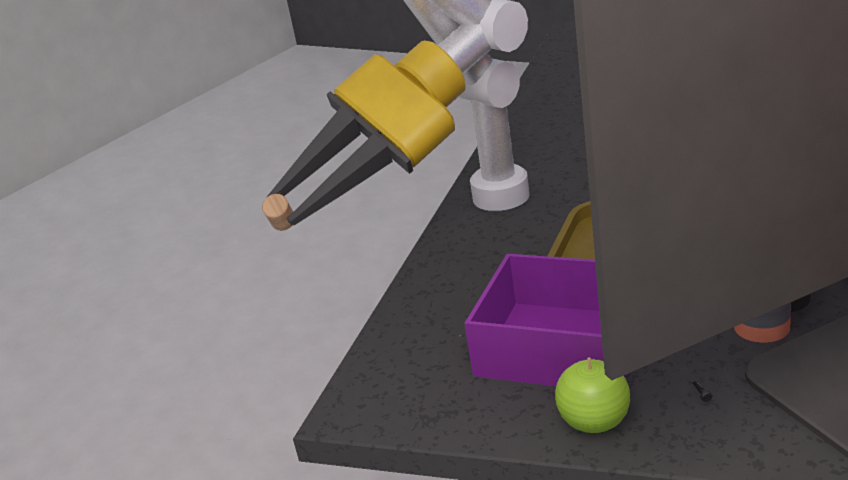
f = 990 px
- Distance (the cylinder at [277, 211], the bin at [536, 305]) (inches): 10.7
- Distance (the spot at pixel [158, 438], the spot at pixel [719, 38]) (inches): 81.9
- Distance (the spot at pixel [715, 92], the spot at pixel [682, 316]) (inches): 6.1
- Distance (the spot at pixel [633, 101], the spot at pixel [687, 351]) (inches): 14.7
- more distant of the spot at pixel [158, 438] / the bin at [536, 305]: spot at pixel [158, 438]
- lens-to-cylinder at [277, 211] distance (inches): 38.1
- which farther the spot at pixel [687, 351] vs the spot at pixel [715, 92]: spot at pixel [687, 351]
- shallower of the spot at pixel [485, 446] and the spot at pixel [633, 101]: spot at pixel [633, 101]
